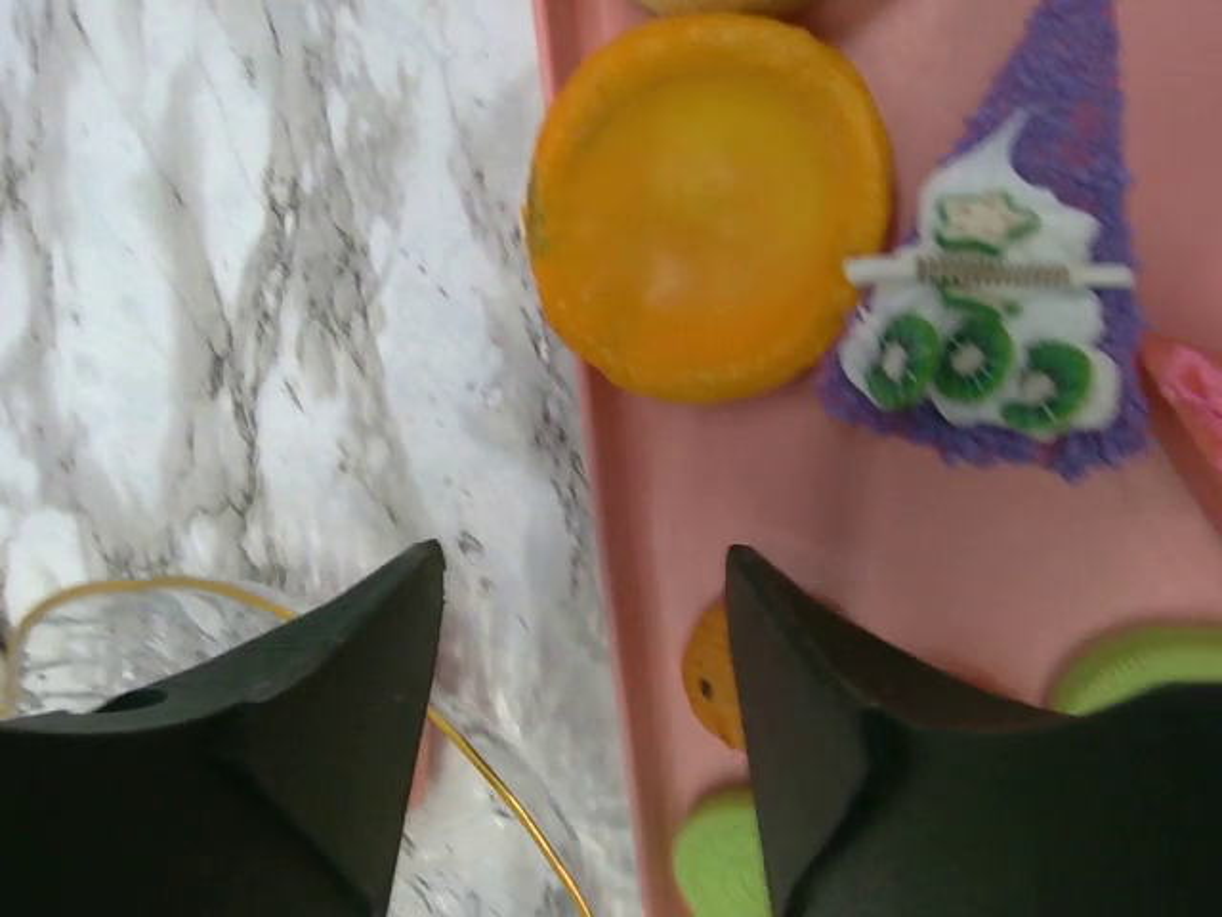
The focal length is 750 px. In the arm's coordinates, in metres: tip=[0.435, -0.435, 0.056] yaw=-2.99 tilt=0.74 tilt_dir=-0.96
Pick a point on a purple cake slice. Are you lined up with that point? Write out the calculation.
Purple cake slice: at (1058, 85)
Going straight down, the gripper lands at: (622, 532)
Error right in the image ≈ 0.074 m
Error up in the image ≈ 0.079 m
Image right, in the arm's axes = (cos(yaw), sin(yaw)) = (cos(-2.99), sin(-2.99)) = (-0.989, -0.151)
Image up, in the arm's axes = (-sin(yaw), cos(yaw)) = (0.151, -0.989)
Move = error right × image right + error up × image up = 0.074 × (-0.989, -0.151) + 0.079 × (0.151, -0.989) = (-0.061, -0.089) m
New position = tip + move = (0.435, -0.435) + (-0.061, -0.089) = (0.374, -0.524) m
Distance to move = √((-0.061)² + (-0.089)²) = 0.108 m
Lined up (within 0.02 m)? 0.108 ≥ 0.02, so no
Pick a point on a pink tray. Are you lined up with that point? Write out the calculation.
Pink tray: at (986, 572)
Going straight down, the gripper lands at: (622, 532)
Error right in the image ≈ 0.075 m
Error up in the image ≈ -0.002 m
Image right, in the arm's axes = (cos(yaw), sin(yaw)) = (cos(-2.99), sin(-2.99)) = (-0.989, -0.151)
Image up, in the arm's axes = (-sin(yaw), cos(yaw)) = (0.151, -0.989)
Move = error right × image right + error up × image up = 0.075 × (-0.989, -0.151) + (-0.002) × (0.151, -0.989) = (-0.074, -0.009) m
New position = tip + move = (0.435, -0.435) + (-0.074, -0.009) = (0.361, -0.444) m
Distance to move = √((-0.074)² + (-0.009)²) = 0.075 m
Lined up (within 0.02 m)? 0.075 ≥ 0.02, so no
